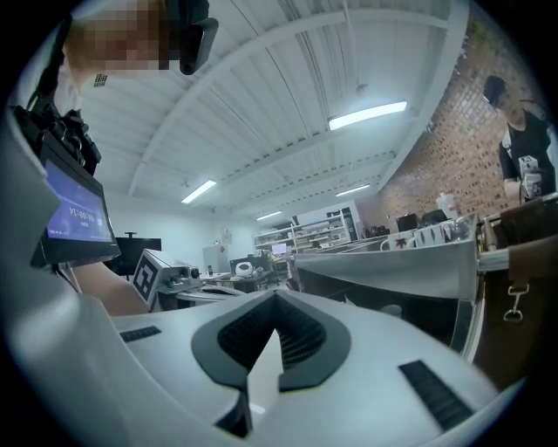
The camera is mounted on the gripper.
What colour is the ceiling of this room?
The ceiling is white.
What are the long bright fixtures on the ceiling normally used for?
They are normally used to light up the room.
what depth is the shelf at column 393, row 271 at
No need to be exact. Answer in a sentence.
Its depth is about 0.2 m.
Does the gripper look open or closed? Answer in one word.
Unclear
